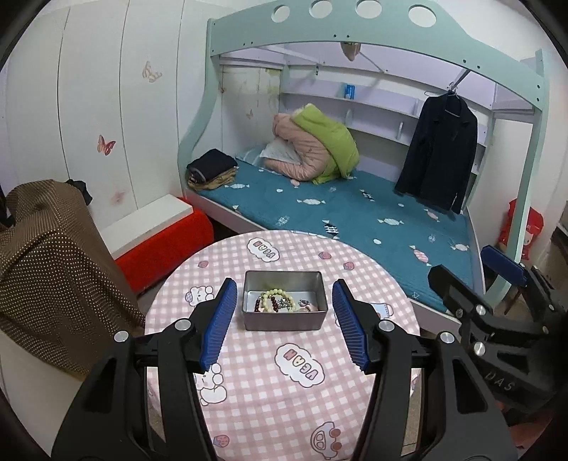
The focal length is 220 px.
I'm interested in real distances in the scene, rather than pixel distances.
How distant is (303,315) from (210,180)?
4.047ft

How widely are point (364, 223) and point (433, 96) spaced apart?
1143 millimetres

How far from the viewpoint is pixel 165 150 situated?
49.09 inches

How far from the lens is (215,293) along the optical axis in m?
0.432

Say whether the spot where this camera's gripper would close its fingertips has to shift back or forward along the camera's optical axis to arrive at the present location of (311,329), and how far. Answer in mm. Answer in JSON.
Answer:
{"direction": "forward", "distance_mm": 245}

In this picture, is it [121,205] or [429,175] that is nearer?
[121,205]

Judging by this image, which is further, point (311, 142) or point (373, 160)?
point (373, 160)

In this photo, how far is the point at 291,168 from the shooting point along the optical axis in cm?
154.8

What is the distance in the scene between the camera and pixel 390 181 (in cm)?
173.2

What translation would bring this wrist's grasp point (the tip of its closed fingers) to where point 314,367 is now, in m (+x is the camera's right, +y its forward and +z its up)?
(0.052, 0.186, -0.204)

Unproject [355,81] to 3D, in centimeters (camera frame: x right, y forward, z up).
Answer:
(61.1, 149.0, 126.2)

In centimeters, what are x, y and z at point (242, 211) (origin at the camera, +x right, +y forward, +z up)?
(-23.4, 121.4, 9.4)

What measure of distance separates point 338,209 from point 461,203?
3.080 feet

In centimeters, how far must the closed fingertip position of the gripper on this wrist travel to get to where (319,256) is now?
42.3

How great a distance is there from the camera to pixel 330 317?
40.3 cm

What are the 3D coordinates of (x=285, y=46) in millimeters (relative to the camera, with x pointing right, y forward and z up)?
(16, 1595, 1779)

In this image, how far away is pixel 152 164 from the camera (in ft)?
3.960

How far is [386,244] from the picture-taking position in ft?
3.399

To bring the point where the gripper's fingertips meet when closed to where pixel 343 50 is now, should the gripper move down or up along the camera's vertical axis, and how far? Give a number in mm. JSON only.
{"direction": "up", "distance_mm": 887}

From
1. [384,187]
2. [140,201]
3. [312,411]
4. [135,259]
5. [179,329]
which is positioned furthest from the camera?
[384,187]

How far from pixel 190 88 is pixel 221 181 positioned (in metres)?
0.719

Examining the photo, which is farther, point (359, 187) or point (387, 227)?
point (359, 187)

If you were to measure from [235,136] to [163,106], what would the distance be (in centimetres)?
72.2

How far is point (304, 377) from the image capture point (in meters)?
0.300

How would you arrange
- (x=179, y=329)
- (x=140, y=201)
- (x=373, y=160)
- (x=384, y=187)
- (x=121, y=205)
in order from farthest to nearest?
(x=373, y=160) → (x=384, y=187) → (x=140, y=201) → (x=121, y=205) → (x=179, y=329)

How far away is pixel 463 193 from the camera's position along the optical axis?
111.6 cm

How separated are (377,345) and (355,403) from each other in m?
0.314
